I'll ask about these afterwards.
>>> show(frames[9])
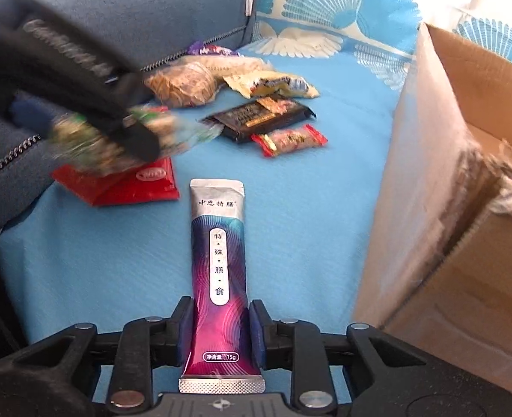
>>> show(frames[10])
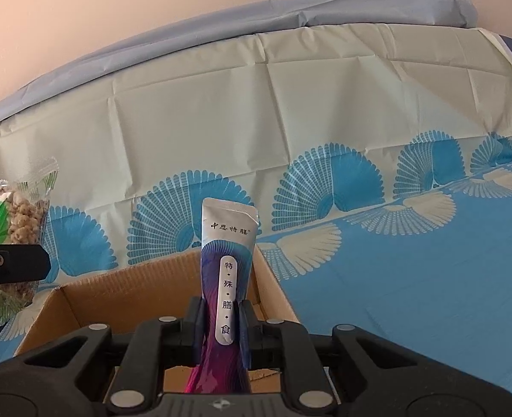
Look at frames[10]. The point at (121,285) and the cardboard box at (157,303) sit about 5 cm from each other.
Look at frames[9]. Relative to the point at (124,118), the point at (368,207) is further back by 13 cm.
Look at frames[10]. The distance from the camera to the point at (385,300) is 42 cm.
